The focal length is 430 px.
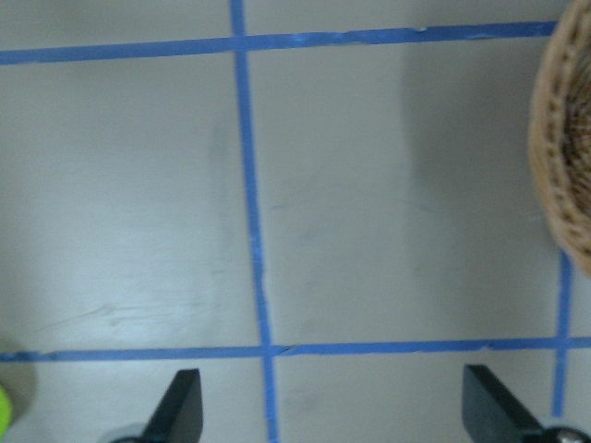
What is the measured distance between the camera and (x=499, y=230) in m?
0.32

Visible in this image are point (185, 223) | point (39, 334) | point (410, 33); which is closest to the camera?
point (410, 33)

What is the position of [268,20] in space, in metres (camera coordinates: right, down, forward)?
(-0.020, -0.139, 0.297)

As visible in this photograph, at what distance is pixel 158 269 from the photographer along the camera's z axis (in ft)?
1.10

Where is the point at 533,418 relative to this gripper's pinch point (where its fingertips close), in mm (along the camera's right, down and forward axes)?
(50, -6, -48)

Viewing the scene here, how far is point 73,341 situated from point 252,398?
0.15 m

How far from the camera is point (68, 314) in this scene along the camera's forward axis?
34.6cm

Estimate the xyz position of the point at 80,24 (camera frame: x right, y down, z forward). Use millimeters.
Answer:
(-152, -139, 301)

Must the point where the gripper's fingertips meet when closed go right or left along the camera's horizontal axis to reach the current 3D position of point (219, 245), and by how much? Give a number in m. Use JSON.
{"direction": "left", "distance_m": 0.072}

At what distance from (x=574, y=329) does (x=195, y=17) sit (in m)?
0.37

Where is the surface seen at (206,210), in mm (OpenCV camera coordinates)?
(-69, -8, 325)

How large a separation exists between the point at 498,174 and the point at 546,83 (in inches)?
3.40

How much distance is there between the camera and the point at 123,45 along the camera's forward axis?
303mm

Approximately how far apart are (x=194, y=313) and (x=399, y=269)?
165 mm

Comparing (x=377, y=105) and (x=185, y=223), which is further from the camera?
(x=185, y=223)

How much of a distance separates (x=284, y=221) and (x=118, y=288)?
0.470ft

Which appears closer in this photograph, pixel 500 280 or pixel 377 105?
pixel 377 105

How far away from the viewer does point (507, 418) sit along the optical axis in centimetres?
11.3

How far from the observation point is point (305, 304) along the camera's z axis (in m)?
0.34

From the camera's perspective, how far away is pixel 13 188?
327 millimetres

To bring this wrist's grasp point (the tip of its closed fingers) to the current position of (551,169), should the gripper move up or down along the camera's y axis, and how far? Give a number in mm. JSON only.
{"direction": "up", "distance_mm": 88}

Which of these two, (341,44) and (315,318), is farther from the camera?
(315,318)

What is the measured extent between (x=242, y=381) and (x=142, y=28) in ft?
0.92

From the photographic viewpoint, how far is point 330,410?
0.36 metres

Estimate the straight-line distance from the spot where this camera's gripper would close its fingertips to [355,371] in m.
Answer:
0.20

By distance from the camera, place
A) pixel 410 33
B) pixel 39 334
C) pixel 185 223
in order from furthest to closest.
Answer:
pixel 39 334 → pixel 185 223 → pixel 410 33

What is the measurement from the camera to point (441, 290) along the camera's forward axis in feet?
1.09
